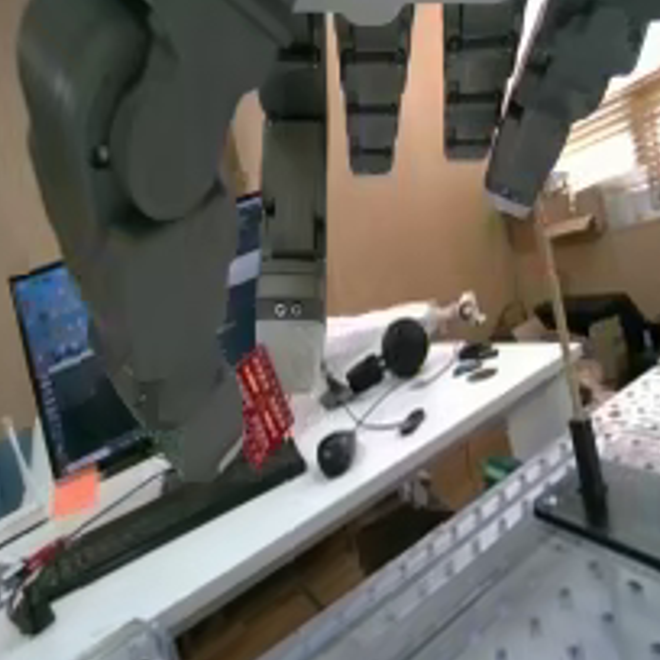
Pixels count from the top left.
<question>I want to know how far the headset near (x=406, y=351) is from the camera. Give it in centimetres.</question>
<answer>Somewhere near 100.7 centimetres.</answer>
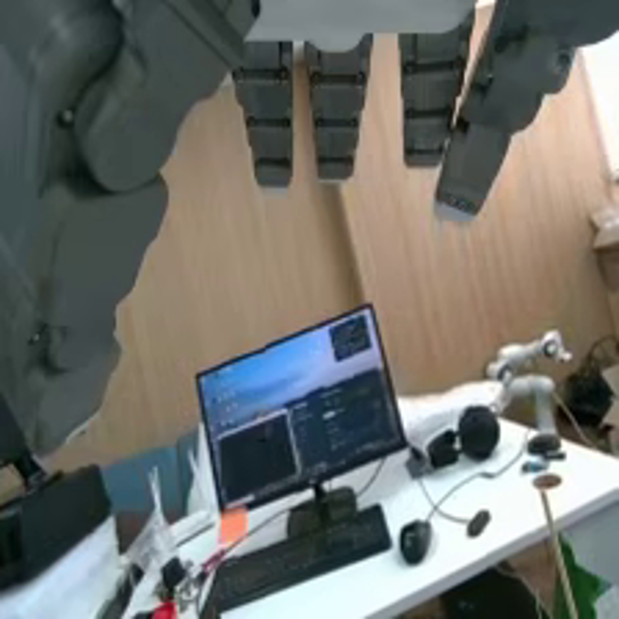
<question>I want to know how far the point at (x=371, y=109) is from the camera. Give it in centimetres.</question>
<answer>Somewhere near 275.5 centimetres.</answer>
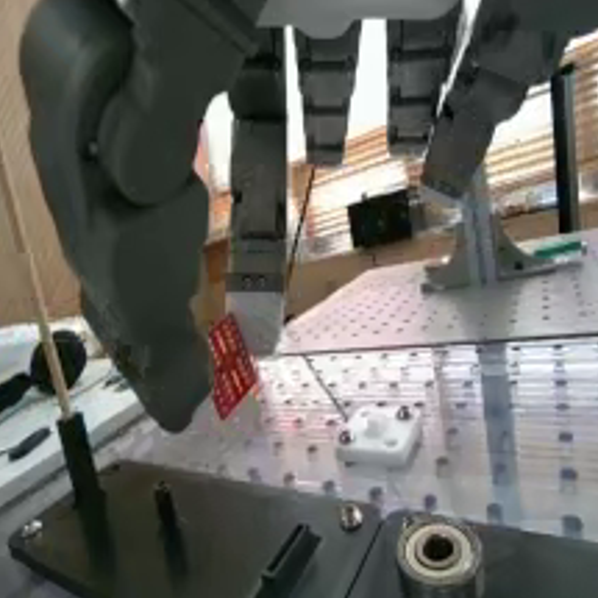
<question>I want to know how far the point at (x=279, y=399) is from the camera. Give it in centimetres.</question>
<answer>Somewhere near 30.4 centimetres.</answer>
